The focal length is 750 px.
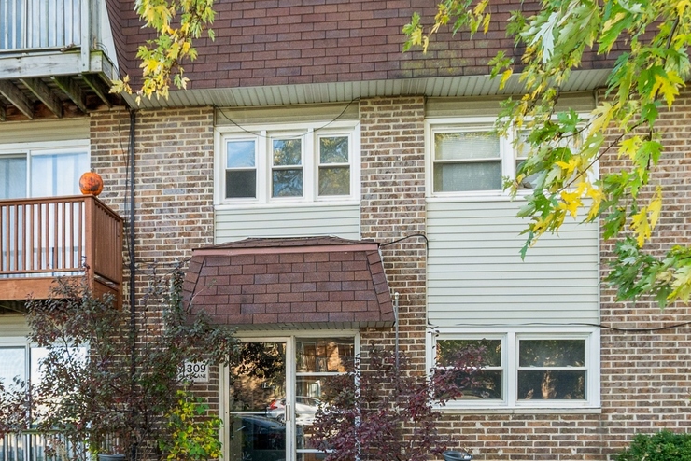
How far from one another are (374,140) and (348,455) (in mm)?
4264

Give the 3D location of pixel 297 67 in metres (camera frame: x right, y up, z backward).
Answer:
(-0.63, 1.99, -9.62)

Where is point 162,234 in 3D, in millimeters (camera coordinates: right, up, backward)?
(-2494, -71, -10011)

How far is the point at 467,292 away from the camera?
9876 millimetres

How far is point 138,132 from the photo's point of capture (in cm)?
1023

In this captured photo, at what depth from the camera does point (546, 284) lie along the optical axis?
9.92 metres

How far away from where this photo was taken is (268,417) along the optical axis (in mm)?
9692

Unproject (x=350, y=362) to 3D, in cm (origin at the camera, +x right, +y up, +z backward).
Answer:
(6, -174, -967)

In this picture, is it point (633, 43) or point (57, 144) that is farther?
point (57, 144)

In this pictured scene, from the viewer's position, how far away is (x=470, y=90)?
10.1 meters

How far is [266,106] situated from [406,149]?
1.97m

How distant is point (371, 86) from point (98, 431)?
17.7ft

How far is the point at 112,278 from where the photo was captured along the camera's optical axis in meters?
9.46

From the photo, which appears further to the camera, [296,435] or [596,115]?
[296,435]

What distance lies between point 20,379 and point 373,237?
200 inches

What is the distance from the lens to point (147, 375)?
8121mm

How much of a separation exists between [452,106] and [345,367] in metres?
3.71

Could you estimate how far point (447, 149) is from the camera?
10.3 m

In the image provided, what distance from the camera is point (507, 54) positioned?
31.3ft

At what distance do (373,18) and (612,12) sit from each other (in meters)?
6.72

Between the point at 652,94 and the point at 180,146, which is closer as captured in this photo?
the point at 652,94
